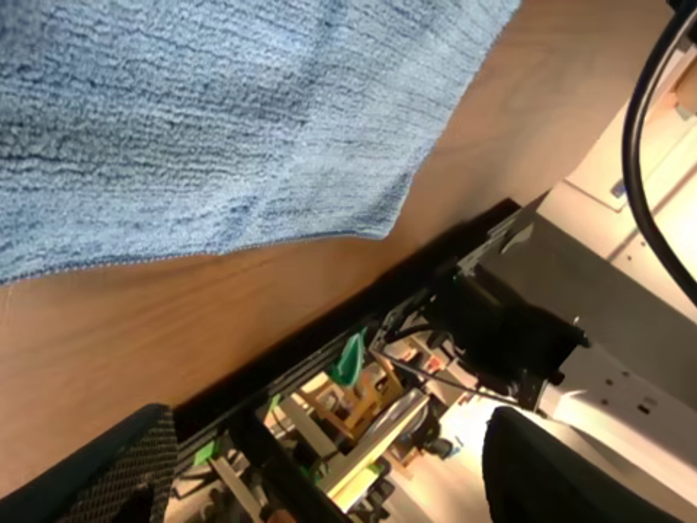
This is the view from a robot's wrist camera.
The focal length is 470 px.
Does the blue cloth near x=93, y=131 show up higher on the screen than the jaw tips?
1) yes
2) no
1
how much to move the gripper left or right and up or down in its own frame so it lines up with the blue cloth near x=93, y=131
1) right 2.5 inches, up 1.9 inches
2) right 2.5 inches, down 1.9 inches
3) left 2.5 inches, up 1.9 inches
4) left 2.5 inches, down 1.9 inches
3
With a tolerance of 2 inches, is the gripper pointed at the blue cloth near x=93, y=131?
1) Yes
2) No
2
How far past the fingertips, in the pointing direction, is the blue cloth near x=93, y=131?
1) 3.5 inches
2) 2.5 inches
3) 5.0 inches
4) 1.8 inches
2
